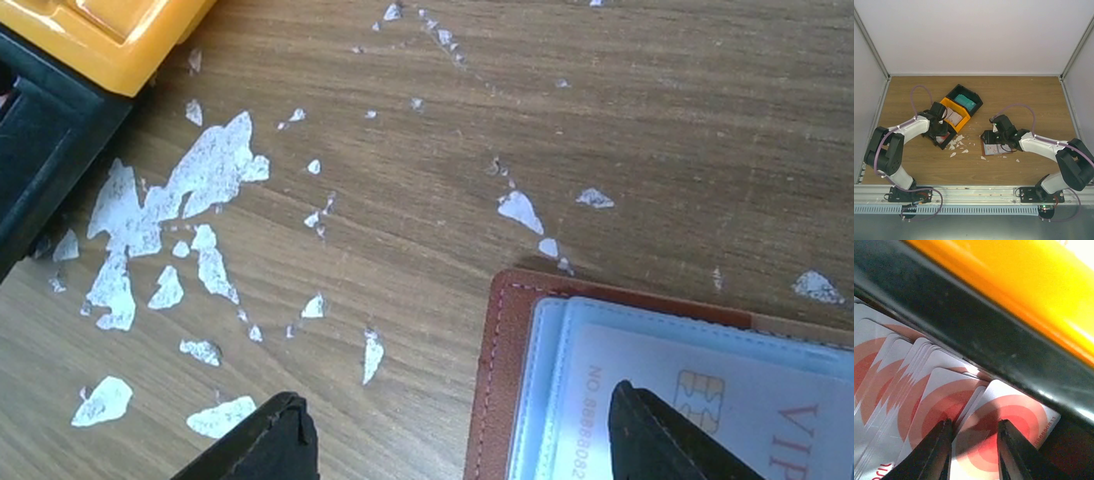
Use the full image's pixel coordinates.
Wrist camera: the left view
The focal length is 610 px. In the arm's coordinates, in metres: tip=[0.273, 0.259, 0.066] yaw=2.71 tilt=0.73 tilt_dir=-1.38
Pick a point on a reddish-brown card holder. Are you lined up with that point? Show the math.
Reddish-brown card holder: at (484, 465)
Going straight down, the gripper lands at: (555, 385)
Offset right in the image ≈ -0.020 m
Offset up in the image ≈ -0.020 m
Image right, in the arm's axes = (cos(yaw), sin(yaw)) = (cos(2.71), sin(2.71)) = (-0.908, 0.418)
Image up, in the arm's axes = (-sin(yaw), cos(yaw)) = (-0.418, -0.908)
Move = offset right × image right + offset up × image up = -0.020 × (-0.908, 0.418) + (-0.020) × (-0.418, -0.908) = (0.027, 0.010) m
Target = tip + move = (0.273, 0.259) + (0.027, 0.010) = (0.300, 0.269) m
Distance to move = √(0.027² + 0.010²) = 0.029 m
Lined up (within 0.02 m)? 0.029 ≥ 0.02, so no
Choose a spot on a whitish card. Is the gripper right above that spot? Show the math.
Whitish card: at (723, 409)
Going straight down, the gripper lands at: (555, 385)
Offset right in the image ≈ 0.034 m
Offset up in the image ≈ -0.003 m
Image right, in the arm's axes = (cos(yaw), sin(yaw)) = (cos(2.71), sin(2.71)) = (-0.908, 0.418)
Image up, in the arm's axes = (-sin(yaw), cos(yaw)) = (-0.418, -0.908)
Move = offset right × image right + offset up × image up = 0.034 × (-0.908, 0.418) + (-0.003) × (-0.418, -0.908) = (-0.030, 0.017) m
Target = tip + move = (0.273, 0.259) + (-0.030, 0.017) = (0.243, 0.276) m
Distance to move = √((-0.030)² + 0.017²) = 0.034 m
Lined up (within 0.02 m)? 0.034 ≥ 0.02, so no
